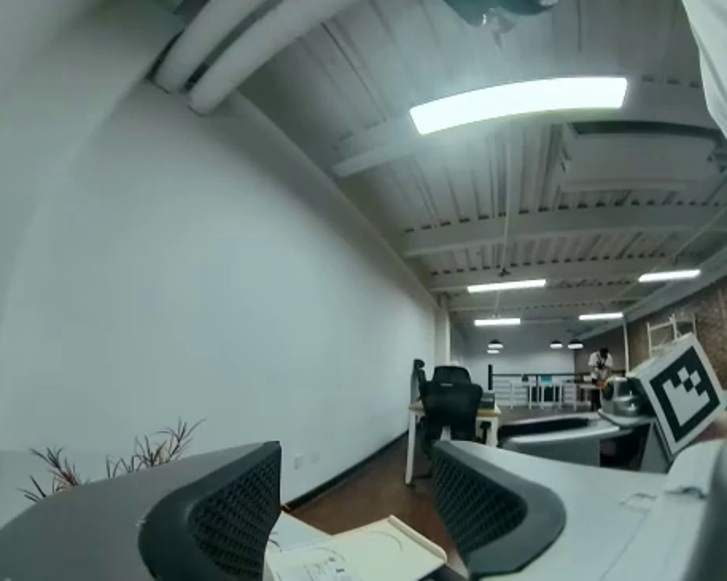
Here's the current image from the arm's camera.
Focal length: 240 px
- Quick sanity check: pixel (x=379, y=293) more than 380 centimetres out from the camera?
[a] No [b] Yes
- [a] No
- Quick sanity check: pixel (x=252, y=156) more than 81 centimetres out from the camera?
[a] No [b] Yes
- [b] Yes
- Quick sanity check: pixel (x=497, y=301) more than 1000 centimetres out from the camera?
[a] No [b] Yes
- [a] No
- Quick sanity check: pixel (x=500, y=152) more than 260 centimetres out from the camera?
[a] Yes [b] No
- [b] No
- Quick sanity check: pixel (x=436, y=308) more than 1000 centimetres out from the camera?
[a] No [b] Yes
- [a] No
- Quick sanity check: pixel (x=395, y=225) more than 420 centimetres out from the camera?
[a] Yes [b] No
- [b] No
